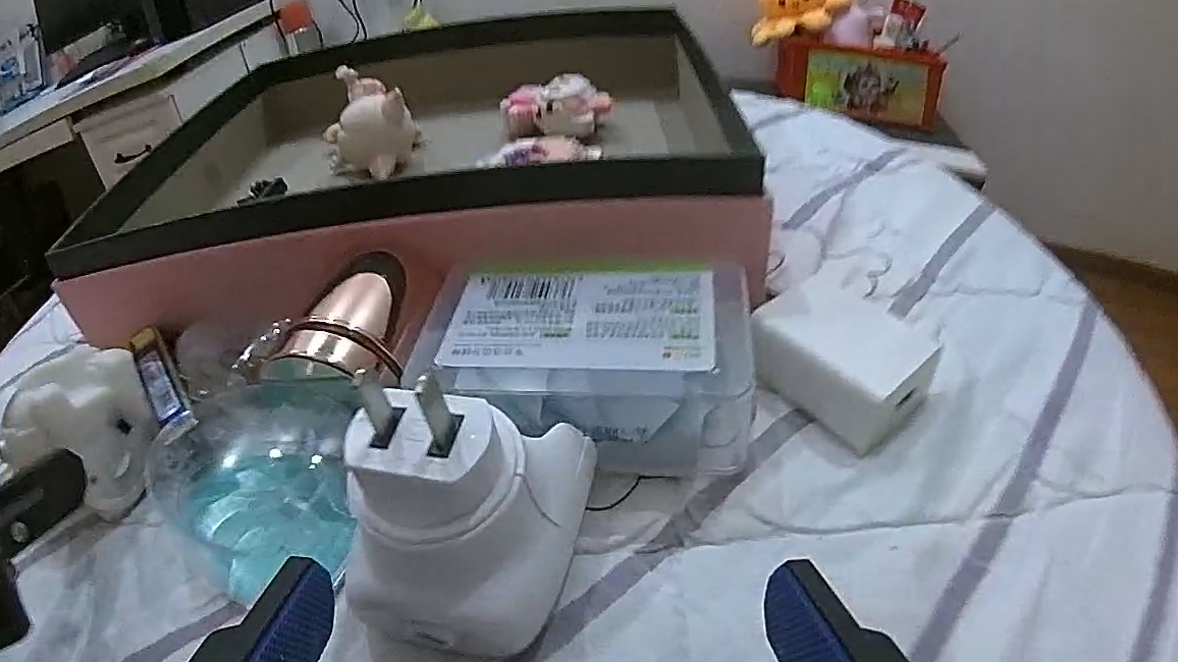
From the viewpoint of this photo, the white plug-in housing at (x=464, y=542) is 11.7 centimetres away.
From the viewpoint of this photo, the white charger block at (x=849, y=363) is 15.8 centimetres away.
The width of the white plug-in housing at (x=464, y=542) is 5.0 centimetres.
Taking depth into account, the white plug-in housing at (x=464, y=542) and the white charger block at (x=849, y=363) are 11.3 centimetres apart.
